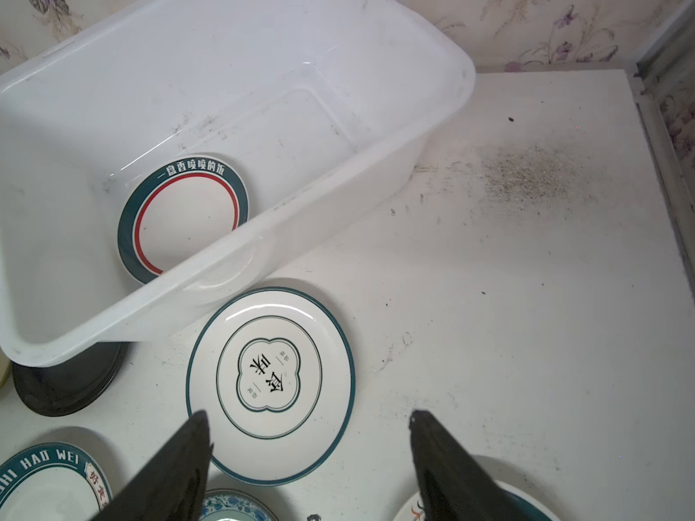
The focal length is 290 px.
To centre the black plate at 60,389 by extending the frame, which side should I extend, right or left?
left

Suppose a fan blew on the teal-rimmed plate at 48,483 from the side that faces the centre of the picture. Which way would it get pushed, right or left?
left

If the teal-rimmed plate at 48,483 had to be moved to sit on the centre marker, should it go right or left?
right

